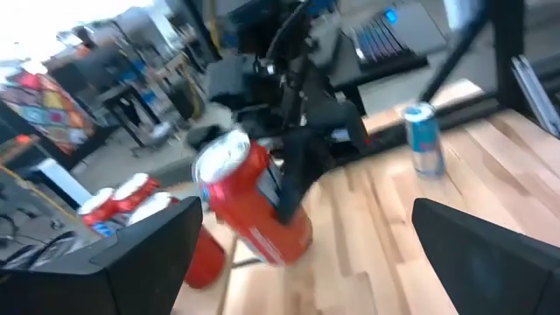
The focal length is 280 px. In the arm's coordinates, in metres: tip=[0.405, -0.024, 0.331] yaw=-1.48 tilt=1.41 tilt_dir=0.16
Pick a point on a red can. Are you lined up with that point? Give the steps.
Red can: pixel (236, 171)
Going straight down, the gripper lands: below the picture
Offset right in the picture ≈ -0.058 m
Offset up in the picture ≈ 0.095 m
Picture right, in the arm's axes = (cos(yaw), sin(yaw)) = (cos(-1.48), sin(-1.48)) = (0.091, -0.996)
Picture up, in the arm's axes = (-sin(yaw), cos(yaw)) = (0.996, 0.091)
Move = offset right × picture right + offset up × picture up = -0.058 × (0.091, -0.996) + 0.095 × (0.996, 0.091) = (0.089, 0.066) m
Goal = tip + move = (0.405, -0.024) + (0.089, 0.066) = (0.494, 0.042) m
Distance to move = √(0.089² + 0.066²) = 0.111 m
Lined up (within 0.02 m)? 0.111 ≥ 0.02, so no
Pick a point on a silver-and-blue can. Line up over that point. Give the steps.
Silver-and-blue can: pixel (418, 115)
Going straight down, the gripper lands: below the picture
Offset right in the picture ≈ 0.159 m
Offset up in the picture ≈ 0.364 m
Picture right, in the arm's axes = (cos(yaw), sin(yaw)) = (cos(-1.48), sin(-1.48)) = (0.091, -0.996)
Picture up, in the arm's axes = (-sin(yaw), cos(yaw)) = (0.996, 0.091)
Move = offset right × picture right + offset up × picture up = 0.159 × (0.091, -0.996) + 0.364 × (0.996, 0.091) = (0.377, -0.125) m
Goal = tip + move = (0.405, -0.024) + (0.377, -0.125) = (0.782, -0.149) m
Distance to move = √(0.377² + (-0.125)²) = 0.397 m
Lined up before the move (within 0.02 m)? 0.397 ≥ 0.02, so no
